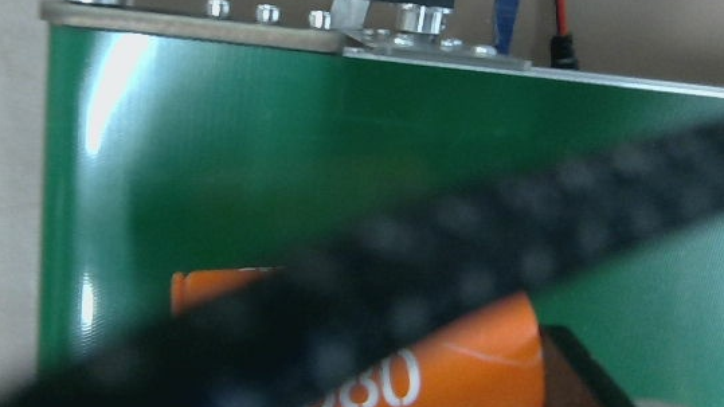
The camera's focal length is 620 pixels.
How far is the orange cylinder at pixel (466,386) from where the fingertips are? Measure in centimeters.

3.3 cm

